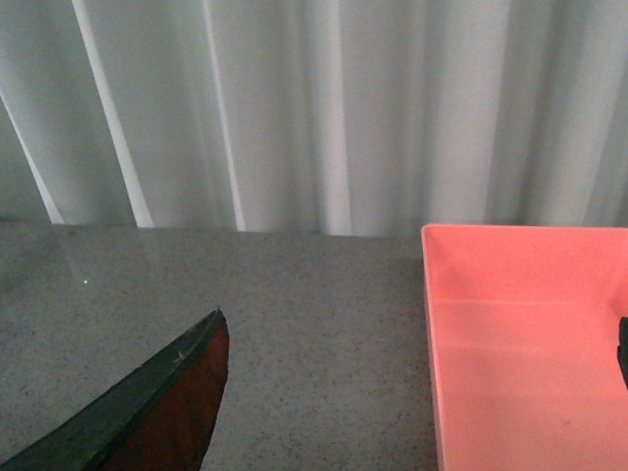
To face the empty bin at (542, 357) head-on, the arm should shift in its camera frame down.
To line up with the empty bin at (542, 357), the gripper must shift right.
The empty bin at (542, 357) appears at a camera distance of forty-eight centimetres.
